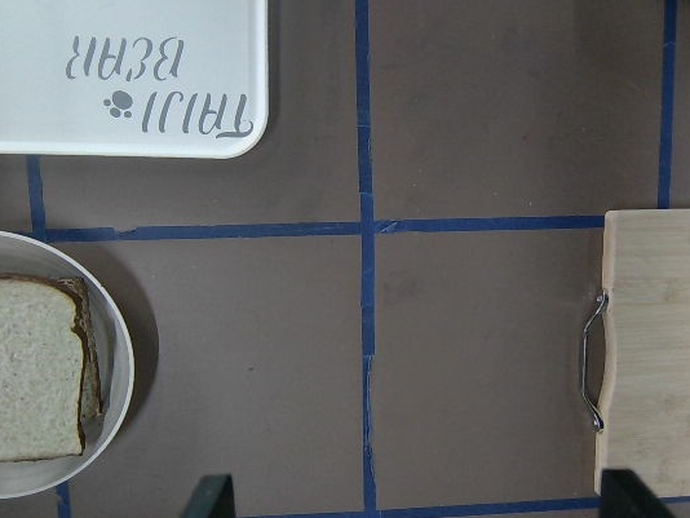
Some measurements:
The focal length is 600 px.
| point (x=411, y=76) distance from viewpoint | 45.1 centimeters |
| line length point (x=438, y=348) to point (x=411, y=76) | 21.0 centimeters |
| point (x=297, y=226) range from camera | 46.1 centimeters |
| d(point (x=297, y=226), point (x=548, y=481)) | 29.5 centimeters |
